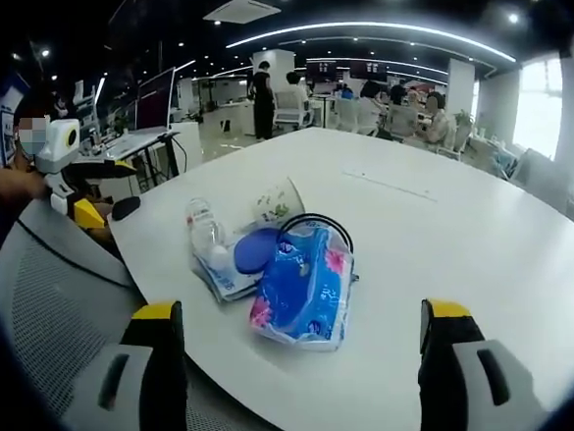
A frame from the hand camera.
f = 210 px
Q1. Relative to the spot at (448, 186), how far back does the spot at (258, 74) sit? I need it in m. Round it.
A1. Depth difference is 2.5 metres.

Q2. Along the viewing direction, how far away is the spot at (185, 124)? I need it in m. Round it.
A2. The camera is 1.9 metres from the spot at (185, 124).

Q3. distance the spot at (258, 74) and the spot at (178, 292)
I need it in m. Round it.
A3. Around 3.8 metres, point to point.

